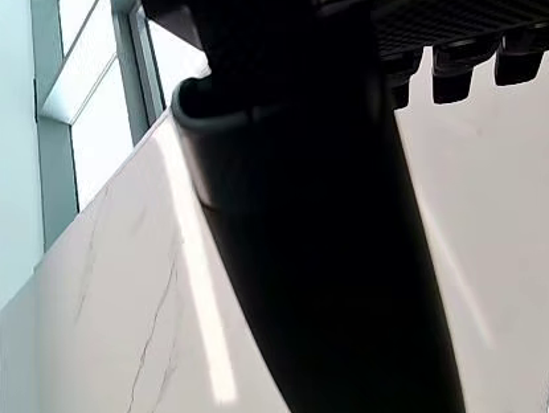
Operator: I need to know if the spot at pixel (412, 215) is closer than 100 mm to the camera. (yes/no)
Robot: yes
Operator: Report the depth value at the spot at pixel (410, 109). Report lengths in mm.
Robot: The depth is 517 mm.
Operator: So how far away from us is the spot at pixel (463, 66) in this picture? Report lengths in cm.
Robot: Close to 11.8 cm.
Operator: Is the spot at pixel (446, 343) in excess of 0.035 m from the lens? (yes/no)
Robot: yes
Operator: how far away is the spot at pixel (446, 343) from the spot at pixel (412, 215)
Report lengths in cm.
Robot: roughly 2.2 cm
